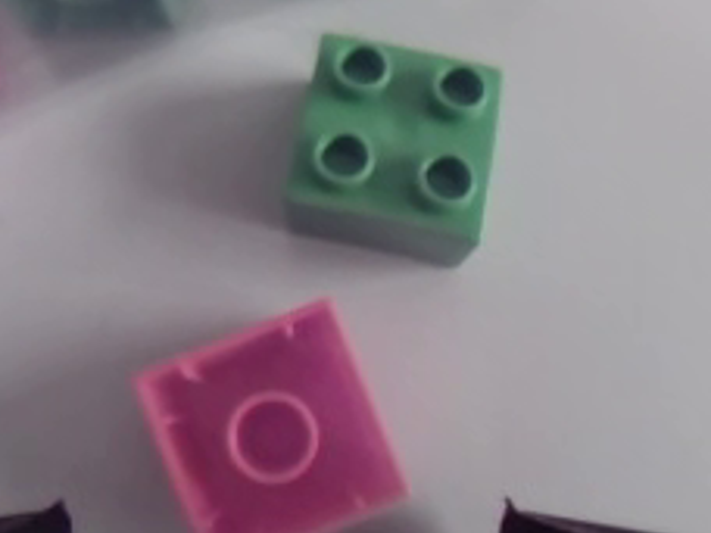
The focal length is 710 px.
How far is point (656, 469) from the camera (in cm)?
11.8
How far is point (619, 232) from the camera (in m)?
0.123
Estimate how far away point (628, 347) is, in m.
0.120
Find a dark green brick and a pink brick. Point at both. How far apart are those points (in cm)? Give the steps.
Dark green brick: pixel (397, 120), depth ≈ 10.7 cm
Pink brick: pixel (260, 409), depth ≈ 10.4 cm
Gap across the image ≈ 5.0 cm
Depth gap = 10.7 - 10.4 = 0.3 cm
Distance = √(gap across the image² + depth gap²) = √(5.0² + 0.3²) = 5.0 cm
